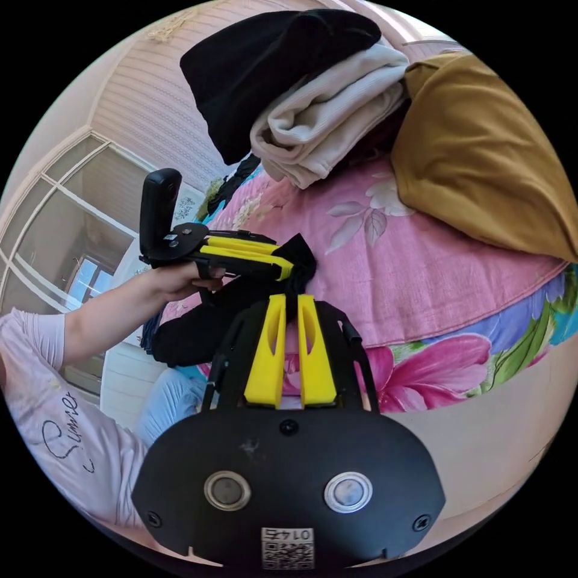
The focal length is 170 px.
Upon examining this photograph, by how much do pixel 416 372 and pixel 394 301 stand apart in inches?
2.81

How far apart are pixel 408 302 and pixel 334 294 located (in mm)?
79

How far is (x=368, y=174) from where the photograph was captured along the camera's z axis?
21.6 cm

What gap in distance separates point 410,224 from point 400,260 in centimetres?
5.0

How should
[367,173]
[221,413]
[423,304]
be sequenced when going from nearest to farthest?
[221,413] → [423,304] → [367,173]

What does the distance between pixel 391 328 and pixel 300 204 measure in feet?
0.884

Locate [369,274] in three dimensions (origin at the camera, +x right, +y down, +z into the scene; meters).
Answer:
(0.085, -0.022, 0.168)

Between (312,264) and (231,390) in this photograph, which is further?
(312,264)

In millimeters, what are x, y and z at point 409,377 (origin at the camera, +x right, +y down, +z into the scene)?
(111, 76, 123)

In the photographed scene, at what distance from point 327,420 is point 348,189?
0.290 meters

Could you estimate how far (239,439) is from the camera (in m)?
0.039

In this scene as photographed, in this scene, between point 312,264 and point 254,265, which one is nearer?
point 254,265

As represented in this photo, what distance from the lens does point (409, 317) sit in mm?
132

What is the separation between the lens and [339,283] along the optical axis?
18.6 cm

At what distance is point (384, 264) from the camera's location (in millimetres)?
161

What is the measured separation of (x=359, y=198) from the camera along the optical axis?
0.691 ft

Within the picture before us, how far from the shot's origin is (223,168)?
5.024 ft

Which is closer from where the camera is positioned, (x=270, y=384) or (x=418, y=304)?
(x=270, y=384)

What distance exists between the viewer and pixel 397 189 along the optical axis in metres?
0.178

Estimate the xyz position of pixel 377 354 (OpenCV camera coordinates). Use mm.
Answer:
(83, 56, 143)

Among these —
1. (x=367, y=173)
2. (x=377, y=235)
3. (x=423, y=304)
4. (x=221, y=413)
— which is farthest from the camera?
(x=367, y=173)

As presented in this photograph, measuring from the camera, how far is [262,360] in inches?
2.88

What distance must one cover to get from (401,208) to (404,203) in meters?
0.010
